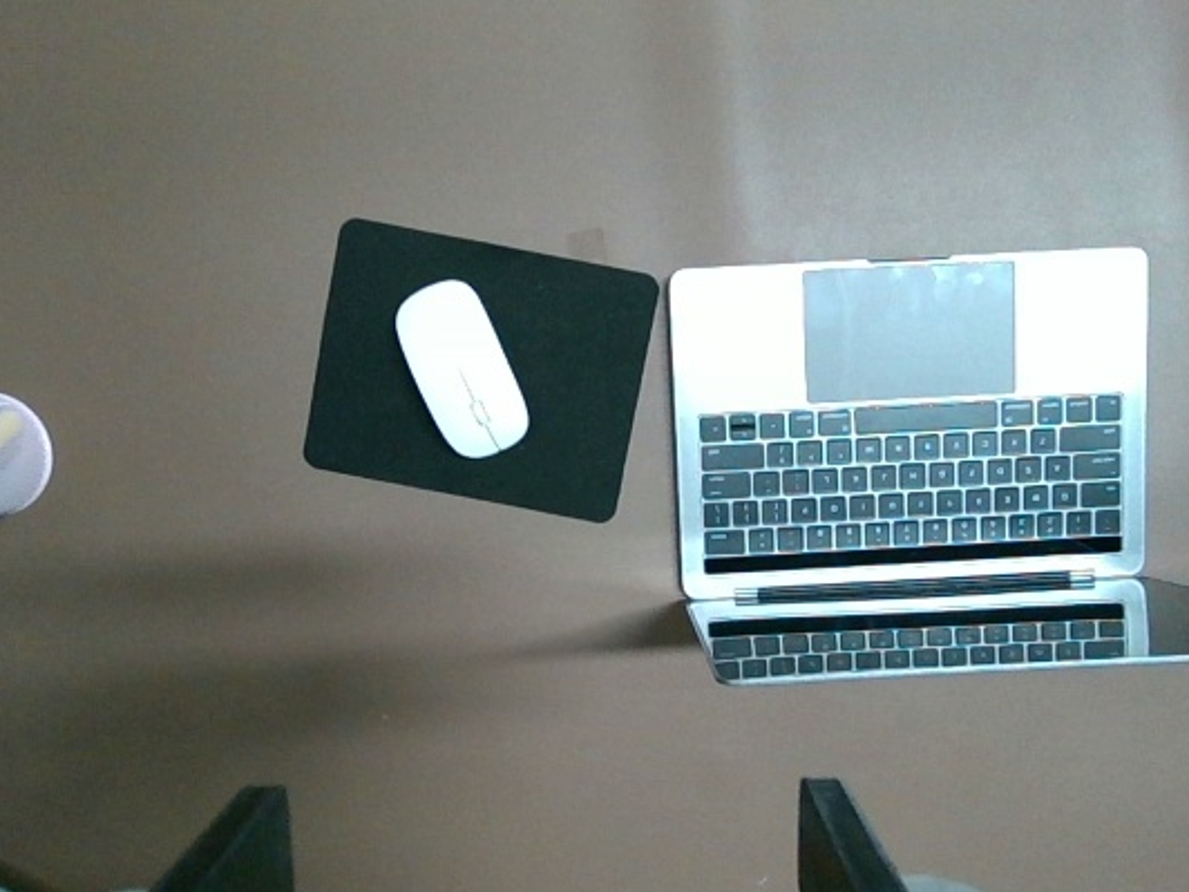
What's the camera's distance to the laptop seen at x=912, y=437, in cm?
About 55.3cm from the camera.
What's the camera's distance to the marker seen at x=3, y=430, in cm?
About 52.7cm from the camera.
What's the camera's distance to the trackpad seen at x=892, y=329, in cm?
About 54.7cm from the camera.
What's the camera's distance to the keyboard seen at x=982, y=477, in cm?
About 55.6cm from the camera.
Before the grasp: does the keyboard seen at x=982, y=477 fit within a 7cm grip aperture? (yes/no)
no
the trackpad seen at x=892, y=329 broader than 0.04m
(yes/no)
yes
